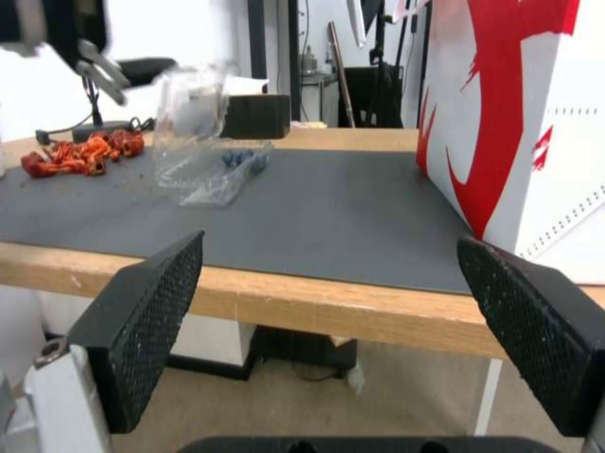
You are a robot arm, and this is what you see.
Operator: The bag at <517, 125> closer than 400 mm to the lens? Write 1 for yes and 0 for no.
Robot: 1
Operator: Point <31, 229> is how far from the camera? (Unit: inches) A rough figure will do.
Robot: 13 in
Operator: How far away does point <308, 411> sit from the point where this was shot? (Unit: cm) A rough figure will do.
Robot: 109 cm
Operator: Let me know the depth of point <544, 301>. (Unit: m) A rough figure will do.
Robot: 0.08 m
